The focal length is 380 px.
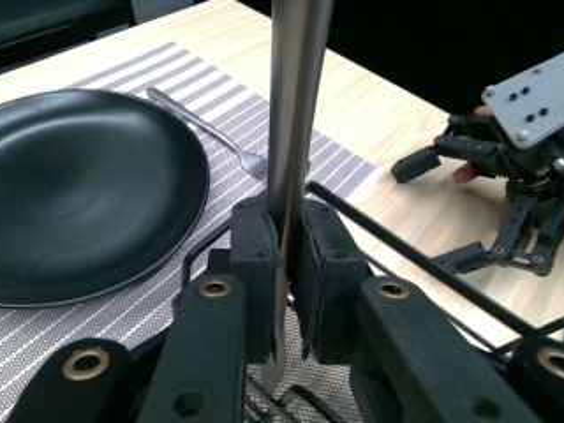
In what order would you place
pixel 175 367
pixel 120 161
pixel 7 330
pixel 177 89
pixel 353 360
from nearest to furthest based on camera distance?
pixel 175 367
pixel 353 360
pixel 7 330
pixel 120 161
pixel 177 89

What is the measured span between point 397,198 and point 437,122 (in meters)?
0.14

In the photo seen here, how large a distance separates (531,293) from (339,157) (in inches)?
7.33

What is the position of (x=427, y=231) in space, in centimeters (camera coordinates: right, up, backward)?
(12.0, -1.7, -32.9)

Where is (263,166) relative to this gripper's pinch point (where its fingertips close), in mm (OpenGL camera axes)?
(-17, 46, -226)

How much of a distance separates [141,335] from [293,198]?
188 mm

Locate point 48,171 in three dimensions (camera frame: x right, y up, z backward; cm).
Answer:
(-18.5, 3.2, -28.6)

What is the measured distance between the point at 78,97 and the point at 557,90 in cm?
35.0

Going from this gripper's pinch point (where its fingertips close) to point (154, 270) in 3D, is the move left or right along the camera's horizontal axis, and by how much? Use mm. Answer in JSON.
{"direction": "left", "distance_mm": 90}

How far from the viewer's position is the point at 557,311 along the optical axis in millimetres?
301

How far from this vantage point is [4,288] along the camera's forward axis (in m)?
0.21

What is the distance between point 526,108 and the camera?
0.810ft

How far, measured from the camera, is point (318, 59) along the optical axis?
66mm

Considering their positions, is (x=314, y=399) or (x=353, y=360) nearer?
(x=353, y=360)

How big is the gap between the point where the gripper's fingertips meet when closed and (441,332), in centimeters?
5.7

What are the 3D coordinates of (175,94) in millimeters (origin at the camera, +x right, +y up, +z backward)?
(-110, 121, -384)

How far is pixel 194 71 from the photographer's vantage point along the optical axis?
1.356 feet

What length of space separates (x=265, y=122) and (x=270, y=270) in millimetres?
319

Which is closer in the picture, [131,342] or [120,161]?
[131,342]

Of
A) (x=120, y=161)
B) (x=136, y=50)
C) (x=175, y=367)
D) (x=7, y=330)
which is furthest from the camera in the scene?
(x=136, y=50)

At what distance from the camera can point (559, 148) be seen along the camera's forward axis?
25.0 cm

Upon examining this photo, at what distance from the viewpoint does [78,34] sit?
2.834 ft

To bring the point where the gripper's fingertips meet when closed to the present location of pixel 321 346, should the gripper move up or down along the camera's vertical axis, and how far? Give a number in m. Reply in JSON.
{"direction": "down", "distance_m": 0.023}

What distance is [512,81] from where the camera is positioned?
0.26 meters

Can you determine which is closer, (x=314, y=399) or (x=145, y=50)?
(x=314, y=399)

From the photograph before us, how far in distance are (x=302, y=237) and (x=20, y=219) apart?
0.25 m

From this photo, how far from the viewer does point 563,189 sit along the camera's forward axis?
0.27 m
